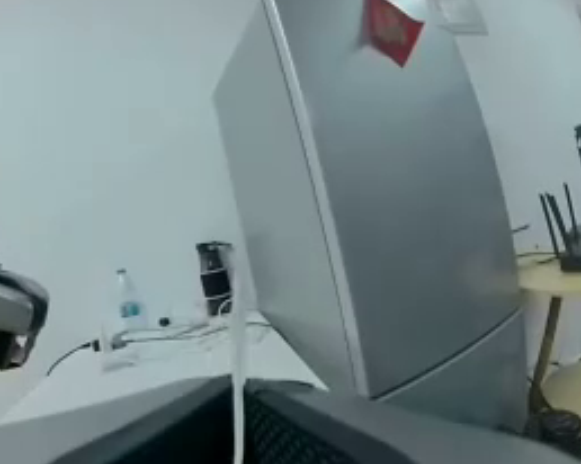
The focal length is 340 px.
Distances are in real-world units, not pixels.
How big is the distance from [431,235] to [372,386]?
0.302 meters

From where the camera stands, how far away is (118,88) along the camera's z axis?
107.4 centimetres

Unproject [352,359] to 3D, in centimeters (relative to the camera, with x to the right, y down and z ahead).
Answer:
(11.4, 22.8, 59.8)

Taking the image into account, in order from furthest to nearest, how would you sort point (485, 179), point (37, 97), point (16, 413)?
point (37, 97)
point (485, 179)
point (16, 413)

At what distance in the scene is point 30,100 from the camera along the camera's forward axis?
987 millimetres

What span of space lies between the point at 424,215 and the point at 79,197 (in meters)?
1.059

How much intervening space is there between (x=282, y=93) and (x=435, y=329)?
0.546 m

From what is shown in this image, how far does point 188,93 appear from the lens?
3.730 ft

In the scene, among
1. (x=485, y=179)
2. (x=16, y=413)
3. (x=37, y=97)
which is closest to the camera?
(x=16, y=413)

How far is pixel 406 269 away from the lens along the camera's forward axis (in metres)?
0.622

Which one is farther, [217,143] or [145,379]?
[217,143]

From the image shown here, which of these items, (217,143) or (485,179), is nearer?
(485,179)

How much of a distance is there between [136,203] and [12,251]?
1.617ft

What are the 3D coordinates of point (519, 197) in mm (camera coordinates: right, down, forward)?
(876, -123, 1203)

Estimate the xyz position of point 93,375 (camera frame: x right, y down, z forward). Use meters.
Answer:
(-0.458, 0.350, 0.697)

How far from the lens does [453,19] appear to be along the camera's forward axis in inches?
46.15

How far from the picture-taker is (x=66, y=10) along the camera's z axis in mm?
1023

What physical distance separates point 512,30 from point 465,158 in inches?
43.03

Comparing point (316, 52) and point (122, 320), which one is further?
point (122, 320)

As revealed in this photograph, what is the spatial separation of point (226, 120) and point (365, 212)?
594 millimetres

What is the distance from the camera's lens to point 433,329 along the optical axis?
64.3cm

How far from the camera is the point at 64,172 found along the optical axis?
1019 mm

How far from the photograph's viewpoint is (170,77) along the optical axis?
1123mm
